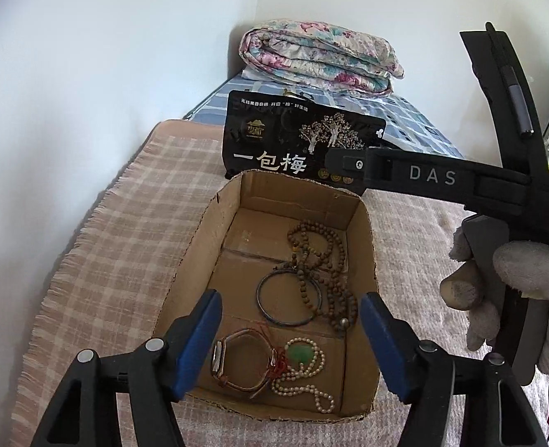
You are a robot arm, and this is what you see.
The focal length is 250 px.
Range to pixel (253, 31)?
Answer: 80.6 centimetres
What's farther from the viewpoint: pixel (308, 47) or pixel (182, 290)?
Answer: pixel (308, 47)
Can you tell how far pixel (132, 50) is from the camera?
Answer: 31.1 centimetres
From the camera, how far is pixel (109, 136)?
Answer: 33.4 centimetres
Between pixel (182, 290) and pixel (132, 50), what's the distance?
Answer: 40.8 centimetres
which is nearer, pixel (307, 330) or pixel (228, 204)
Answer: pixel (307, 330)
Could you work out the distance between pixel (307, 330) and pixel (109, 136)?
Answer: 40.3 centimetres
